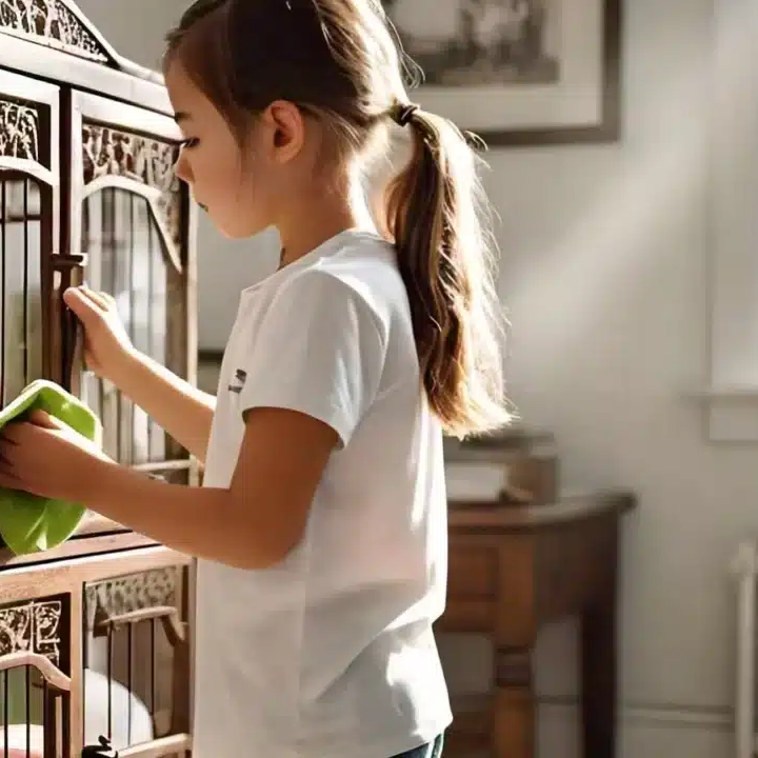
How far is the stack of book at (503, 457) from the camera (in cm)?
228.9
